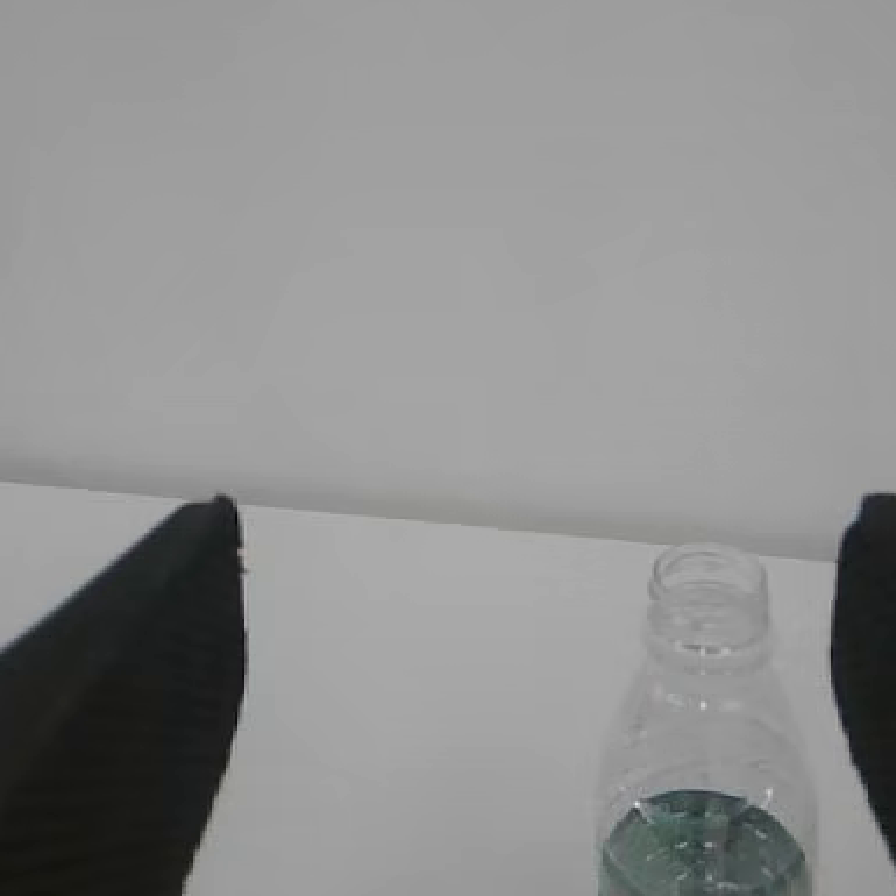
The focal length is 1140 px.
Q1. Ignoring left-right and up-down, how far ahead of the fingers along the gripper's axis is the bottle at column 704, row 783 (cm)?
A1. 10 cm

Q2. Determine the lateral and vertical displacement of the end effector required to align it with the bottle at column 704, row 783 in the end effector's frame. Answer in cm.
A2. Right 4 cm / down 15 cm

